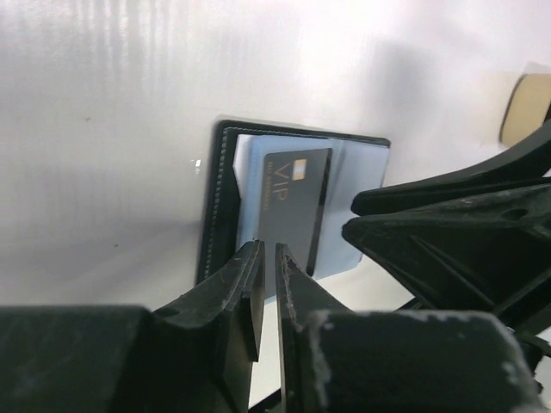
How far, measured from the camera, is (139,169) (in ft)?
0.445

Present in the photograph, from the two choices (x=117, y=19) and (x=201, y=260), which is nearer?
(x=117, y=19)

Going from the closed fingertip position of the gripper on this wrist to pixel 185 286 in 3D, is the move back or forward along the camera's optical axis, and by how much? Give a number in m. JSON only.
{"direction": "forward", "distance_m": 0.023}

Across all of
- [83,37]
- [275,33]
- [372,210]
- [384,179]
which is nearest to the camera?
[83,37]

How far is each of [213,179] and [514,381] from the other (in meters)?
0.142

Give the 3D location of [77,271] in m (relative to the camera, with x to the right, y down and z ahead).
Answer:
(-0.078, 0.025, 0.133)

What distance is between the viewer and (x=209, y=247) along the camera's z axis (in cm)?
17.2

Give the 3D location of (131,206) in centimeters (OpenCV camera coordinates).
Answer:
(-5.9, -0.1, 13.8)

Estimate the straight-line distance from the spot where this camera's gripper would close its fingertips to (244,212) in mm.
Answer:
32

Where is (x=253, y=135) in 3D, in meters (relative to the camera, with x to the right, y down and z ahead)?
(-0.011, -0.036, 0.164)

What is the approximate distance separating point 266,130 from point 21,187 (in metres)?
0.106

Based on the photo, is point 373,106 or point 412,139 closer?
point 373,106

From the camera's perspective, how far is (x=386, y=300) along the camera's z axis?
37.9 centimetres

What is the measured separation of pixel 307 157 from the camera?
192mm

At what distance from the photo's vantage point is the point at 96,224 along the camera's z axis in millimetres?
131

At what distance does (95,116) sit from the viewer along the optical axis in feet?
0.389

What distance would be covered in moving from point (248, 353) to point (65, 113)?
98 millimetres

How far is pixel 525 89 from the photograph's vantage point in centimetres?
42.1

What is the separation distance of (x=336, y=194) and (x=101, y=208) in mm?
141

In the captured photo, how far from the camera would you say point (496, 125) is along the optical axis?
439mm

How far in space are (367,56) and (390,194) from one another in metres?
0.088

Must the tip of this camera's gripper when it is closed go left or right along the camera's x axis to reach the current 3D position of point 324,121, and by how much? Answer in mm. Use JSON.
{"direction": "right", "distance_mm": 34}

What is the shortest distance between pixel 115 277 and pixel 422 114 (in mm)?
264

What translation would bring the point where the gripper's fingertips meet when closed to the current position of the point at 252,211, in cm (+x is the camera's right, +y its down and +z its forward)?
(-0.7, -1.5, 2.7)

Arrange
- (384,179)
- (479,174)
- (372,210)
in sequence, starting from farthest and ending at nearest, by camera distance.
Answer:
(384,179)
(372,210)
(479,174)

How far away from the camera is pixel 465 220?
0.511ft

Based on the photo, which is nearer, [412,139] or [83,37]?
[83,37]
